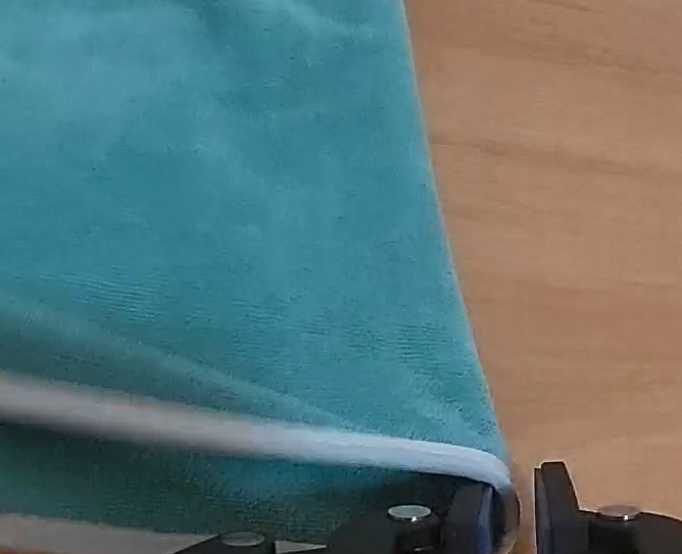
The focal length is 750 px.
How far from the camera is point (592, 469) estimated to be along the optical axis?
185 millimetres

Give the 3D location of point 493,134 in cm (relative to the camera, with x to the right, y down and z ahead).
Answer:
(4.9, -4.7, 24.7)

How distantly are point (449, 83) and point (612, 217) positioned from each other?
0.07 m

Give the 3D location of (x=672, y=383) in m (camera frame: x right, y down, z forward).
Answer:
(0.094, 0.030, 0.205)

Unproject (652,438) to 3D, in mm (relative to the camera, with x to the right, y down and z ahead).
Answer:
(83, 44, 193)

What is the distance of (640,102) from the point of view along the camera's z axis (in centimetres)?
27.5

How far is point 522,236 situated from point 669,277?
0.166ft

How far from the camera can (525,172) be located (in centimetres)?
24.0

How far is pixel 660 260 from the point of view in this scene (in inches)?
9.07

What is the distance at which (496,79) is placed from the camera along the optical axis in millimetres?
264

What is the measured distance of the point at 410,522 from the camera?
3.83 inches

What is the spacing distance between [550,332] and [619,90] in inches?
4.79

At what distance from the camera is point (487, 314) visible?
207 millimetres

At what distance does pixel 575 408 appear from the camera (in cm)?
19.5

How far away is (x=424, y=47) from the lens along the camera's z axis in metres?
0.27
